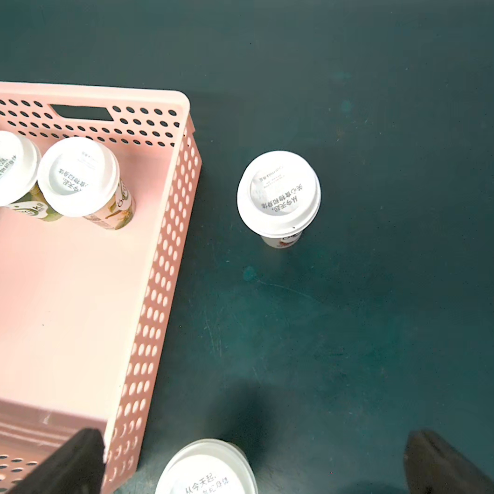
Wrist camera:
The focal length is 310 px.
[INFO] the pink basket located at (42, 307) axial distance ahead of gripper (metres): 0.226
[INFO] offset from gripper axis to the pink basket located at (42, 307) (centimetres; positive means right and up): -22.5, -9.8
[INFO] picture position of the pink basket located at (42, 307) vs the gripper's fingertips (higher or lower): higher
